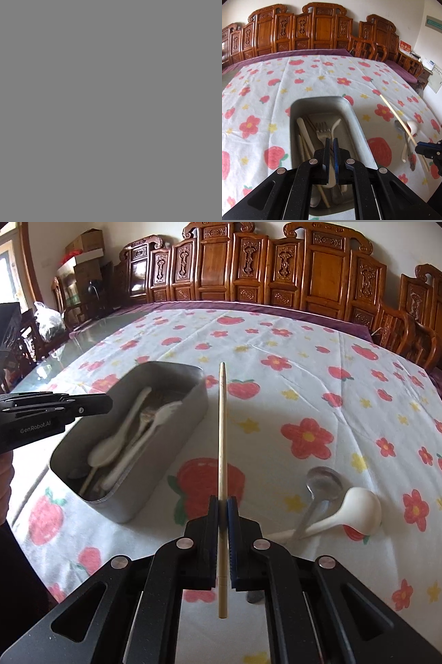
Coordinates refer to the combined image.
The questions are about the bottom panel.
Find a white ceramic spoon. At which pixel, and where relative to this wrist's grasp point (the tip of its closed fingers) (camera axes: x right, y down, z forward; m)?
[357, 504], offset (0.127, 0.016, 0.035)

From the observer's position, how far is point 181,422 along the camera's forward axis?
228 millimetres

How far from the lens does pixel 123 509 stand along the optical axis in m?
0.173

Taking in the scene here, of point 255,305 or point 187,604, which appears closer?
point 187,604

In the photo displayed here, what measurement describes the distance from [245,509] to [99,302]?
6.581 ft

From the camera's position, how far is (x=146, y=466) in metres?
0.189

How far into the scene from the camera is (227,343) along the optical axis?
419 mm

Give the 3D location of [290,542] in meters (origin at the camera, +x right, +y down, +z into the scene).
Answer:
(0.063, 0.090, 0.168)

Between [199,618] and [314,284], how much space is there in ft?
4.508

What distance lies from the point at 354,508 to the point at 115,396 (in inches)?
12.58

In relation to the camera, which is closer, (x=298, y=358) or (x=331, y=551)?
(x=331, y=551)

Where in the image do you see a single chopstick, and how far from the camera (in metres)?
[222, 433], 0.146 metres

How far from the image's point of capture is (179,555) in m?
0.070

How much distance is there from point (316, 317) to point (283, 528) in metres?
1.123

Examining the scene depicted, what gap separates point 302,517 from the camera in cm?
18.4

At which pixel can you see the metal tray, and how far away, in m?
(128, 508), 0.180 m

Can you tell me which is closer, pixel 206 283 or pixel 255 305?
pixel 255 305

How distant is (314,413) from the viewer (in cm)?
27.2

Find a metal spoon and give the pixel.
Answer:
(320, 485)

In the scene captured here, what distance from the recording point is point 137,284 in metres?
1.282

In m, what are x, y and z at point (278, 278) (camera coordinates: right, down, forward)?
(0.329, -0.966, 0.908)
